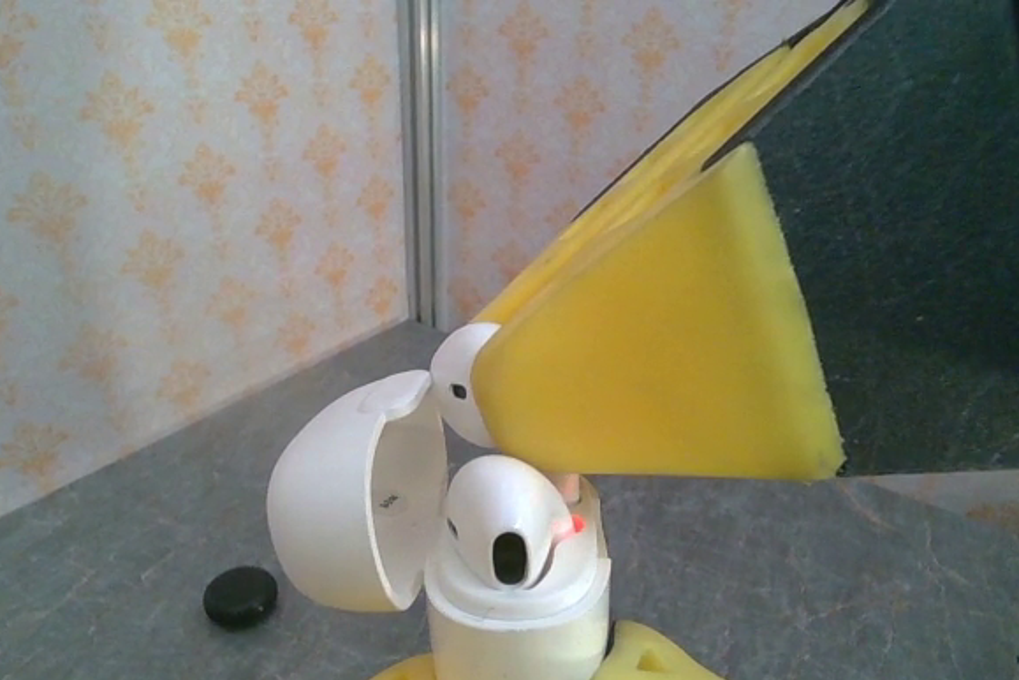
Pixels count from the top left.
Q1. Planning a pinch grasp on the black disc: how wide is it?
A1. roughly 48 mm

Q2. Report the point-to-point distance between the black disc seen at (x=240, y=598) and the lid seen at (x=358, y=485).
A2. roughly 455 mm

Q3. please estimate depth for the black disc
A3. roughly 475 mm

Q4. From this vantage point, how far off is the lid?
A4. roughly 69 mm

